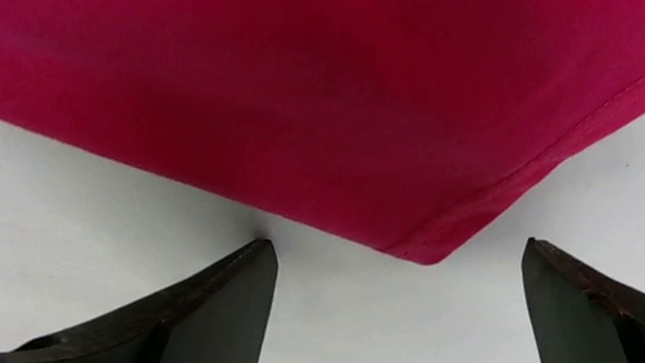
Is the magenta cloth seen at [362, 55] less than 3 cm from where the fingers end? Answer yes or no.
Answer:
No.
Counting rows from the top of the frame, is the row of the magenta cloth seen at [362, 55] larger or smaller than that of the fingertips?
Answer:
Smaller.
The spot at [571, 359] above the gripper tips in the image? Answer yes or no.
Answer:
No.
